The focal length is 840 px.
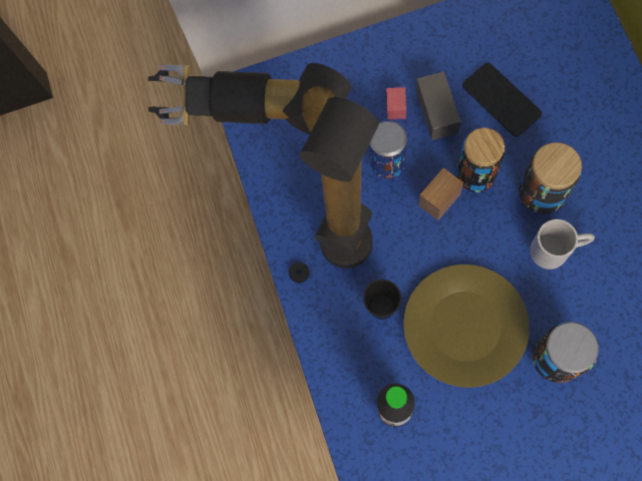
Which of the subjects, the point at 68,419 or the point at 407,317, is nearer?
the point at 407,317

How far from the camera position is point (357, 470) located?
1.433 meters

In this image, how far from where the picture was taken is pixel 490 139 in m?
1.424

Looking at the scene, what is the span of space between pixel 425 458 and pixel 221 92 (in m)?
0.705

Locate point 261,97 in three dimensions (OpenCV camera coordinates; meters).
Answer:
(-0.084, -0.200, 1.179)

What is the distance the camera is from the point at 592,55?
5.278 ft

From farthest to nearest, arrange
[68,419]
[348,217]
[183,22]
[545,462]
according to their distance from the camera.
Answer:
[68,419], [183,22], [545,462], [348,217]

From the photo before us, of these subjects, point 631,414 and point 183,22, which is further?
point 183,22

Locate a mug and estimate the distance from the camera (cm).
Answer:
(556,244), 151.0 cm

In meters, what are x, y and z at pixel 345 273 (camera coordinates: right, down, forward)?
(0.045, 0.059, 1.529)

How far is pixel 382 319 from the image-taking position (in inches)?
58.39

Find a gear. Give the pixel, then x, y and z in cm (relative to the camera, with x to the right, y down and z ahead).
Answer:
(299,277), at (-3.9, 6.6, 152.0)

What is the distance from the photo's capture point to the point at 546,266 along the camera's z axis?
1.488 meters

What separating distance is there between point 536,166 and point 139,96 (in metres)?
1.471

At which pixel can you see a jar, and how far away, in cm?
(480, 159), 141.5 cm

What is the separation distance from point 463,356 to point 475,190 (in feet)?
0.995

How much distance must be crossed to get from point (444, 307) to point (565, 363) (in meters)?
0.247

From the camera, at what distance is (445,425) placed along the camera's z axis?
144.3 centimetres

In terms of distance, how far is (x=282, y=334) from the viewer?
229.7 cm

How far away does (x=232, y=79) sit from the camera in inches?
46.88
